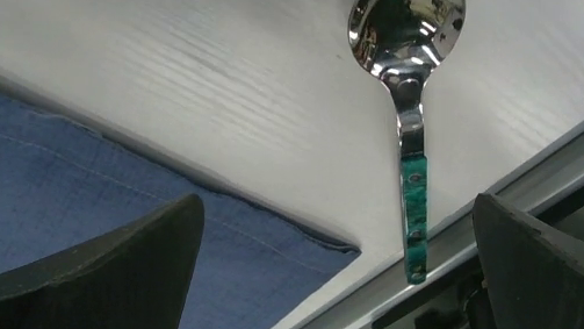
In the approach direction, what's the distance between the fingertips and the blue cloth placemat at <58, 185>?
Around 1.5 in.

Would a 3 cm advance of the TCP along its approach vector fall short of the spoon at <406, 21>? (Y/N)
Y.

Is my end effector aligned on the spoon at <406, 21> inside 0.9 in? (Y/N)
N.

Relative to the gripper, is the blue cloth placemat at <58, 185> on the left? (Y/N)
Y.

